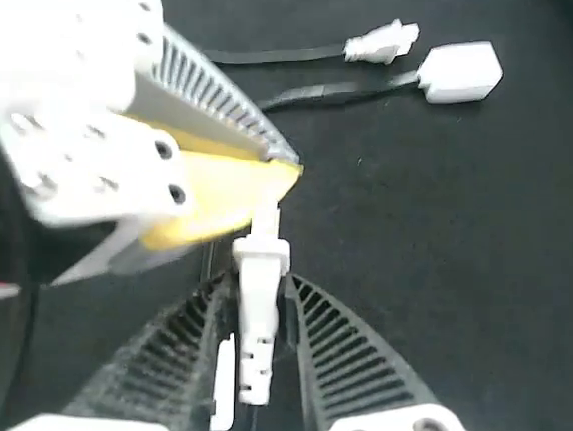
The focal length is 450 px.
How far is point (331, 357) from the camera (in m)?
0.096
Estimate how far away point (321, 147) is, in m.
0.292
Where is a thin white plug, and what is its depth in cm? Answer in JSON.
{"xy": [261, 255], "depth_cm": 12.1}
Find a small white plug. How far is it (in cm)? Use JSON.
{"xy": [458, 73], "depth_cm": 32.3}
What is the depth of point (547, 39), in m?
0.389
